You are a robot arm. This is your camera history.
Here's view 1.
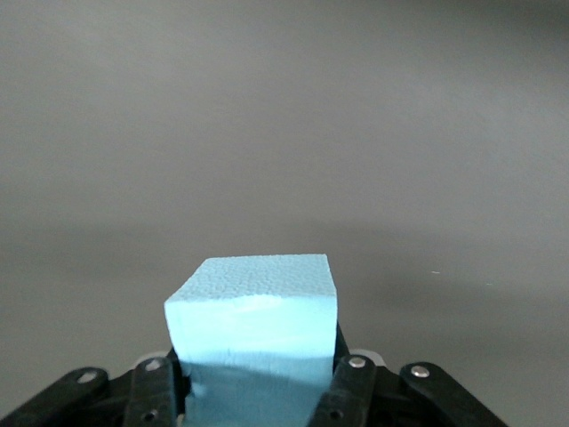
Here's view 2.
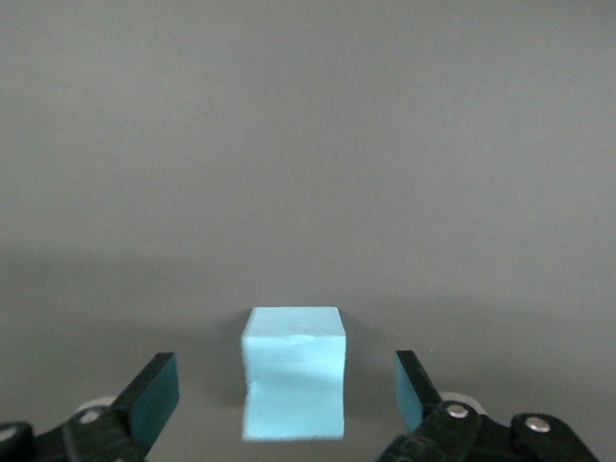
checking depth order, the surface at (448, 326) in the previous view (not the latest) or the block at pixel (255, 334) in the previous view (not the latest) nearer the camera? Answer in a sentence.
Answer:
In the depth comparison of the surface at (448, 326) in the previous view (not the latest) and the block at pixel (255, 334) in the previous view (not the latest), the closer one is the block at pixel (255, 334) in the previous view (not the latest).
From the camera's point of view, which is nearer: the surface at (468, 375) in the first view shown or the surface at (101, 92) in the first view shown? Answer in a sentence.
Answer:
Comparing the surface at (468, 375) in the first view shown and the surface at (101, 92) in the first view shown, the smaller distance from the camera belongs to the surface at (101, 92) in the first view shown.
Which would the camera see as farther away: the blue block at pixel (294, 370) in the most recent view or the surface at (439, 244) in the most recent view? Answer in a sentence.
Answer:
Between the surface at (439, 244) in the most recent view and the blue block at pixel (294, 370) in the most recent view, the one that lies farther from the camera is the surface at (439, 244) in the most recent view.
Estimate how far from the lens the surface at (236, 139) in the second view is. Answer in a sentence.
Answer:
From the lens, the surface at (236, 139) in the second view is about 26.1 centimetres away.
